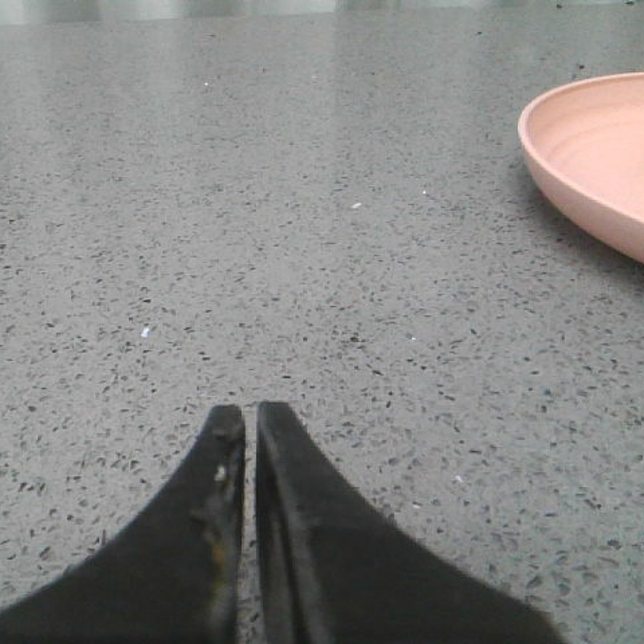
With respect to the fingers, the pink plate at column 599, row 134 is located on the right.
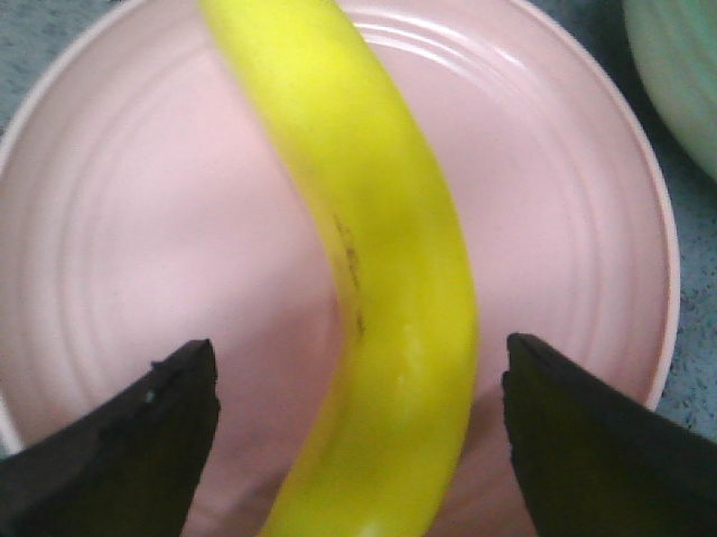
With respect to the fingers, the pink plate at column 155, row 226 is located on the left.
